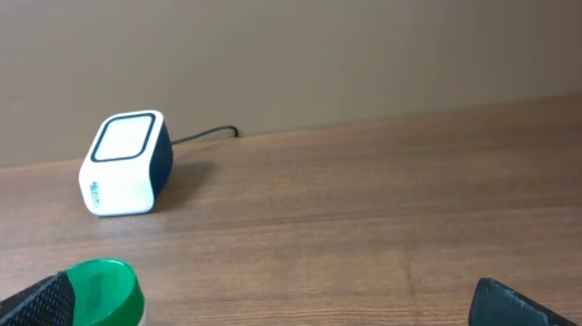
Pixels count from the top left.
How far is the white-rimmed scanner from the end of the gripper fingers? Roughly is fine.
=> 0.42 m
